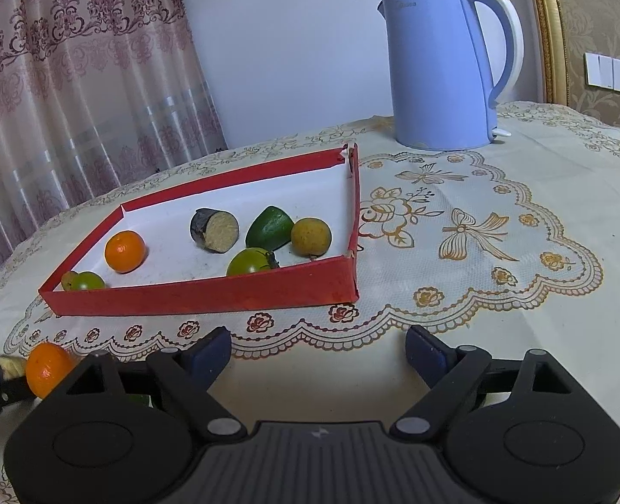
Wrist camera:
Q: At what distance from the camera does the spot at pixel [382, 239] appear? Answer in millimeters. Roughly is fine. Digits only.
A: 236
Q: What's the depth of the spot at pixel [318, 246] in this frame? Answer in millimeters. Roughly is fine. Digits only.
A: 220
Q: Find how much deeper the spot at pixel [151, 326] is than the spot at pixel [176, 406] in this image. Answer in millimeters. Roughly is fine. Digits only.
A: 146
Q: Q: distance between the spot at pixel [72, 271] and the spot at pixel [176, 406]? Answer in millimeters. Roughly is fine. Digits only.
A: 303
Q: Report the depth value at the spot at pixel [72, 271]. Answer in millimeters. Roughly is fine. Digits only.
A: 273
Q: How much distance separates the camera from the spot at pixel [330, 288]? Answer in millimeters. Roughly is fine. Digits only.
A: 182
